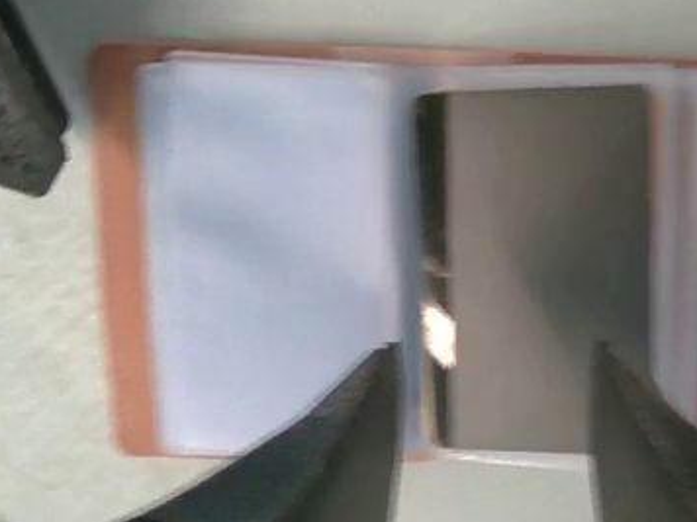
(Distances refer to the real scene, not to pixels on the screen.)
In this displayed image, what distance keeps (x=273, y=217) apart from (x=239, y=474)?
0.381 feet

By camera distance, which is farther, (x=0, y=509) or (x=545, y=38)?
(x=0, y=509)

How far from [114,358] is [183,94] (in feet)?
0.23

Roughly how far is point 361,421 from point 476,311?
3.50 inches

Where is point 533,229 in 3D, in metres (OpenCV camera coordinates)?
(0.042, -0.007, 0.187)

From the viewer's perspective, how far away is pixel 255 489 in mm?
88

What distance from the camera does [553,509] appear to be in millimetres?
221

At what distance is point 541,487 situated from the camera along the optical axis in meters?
0.22

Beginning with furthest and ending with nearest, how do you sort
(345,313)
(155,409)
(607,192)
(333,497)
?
(155,409) → (345,313) → (607,192) → (333,497)

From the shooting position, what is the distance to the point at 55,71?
8.61 inches

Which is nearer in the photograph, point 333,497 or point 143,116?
point 333,497

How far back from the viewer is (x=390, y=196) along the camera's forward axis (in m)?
0.20

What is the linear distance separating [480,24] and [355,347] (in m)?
0.08

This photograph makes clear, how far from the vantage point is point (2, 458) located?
0.792 ft

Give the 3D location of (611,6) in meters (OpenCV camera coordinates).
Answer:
(0.063, -0.061, 0.195)

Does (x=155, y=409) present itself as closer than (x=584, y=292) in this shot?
No

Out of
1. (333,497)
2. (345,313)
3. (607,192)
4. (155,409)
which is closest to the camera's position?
(333,497)

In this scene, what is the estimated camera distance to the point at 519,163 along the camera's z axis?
18.6 cm

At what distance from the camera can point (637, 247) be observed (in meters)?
0.18

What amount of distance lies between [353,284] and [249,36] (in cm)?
6.5

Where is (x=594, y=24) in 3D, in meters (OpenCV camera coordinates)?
(0.059, -0.057, 0.196)

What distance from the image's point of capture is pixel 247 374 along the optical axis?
21.4cm
